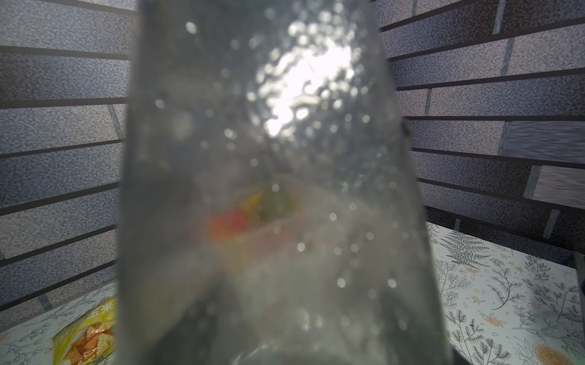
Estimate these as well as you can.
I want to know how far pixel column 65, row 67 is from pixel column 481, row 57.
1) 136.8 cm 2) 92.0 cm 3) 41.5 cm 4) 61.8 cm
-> 2
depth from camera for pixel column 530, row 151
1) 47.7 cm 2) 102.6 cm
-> 1
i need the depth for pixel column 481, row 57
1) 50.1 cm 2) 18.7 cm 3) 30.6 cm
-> 1
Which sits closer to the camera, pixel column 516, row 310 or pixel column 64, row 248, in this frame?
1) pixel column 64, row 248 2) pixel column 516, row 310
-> 2
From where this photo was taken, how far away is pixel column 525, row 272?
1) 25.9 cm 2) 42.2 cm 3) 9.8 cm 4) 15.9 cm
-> 2
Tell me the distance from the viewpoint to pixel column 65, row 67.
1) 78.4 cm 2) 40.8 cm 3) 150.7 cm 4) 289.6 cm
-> 2
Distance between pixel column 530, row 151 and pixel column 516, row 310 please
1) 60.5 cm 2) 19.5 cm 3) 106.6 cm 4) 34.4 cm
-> 4
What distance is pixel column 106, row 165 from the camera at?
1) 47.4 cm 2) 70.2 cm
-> 1
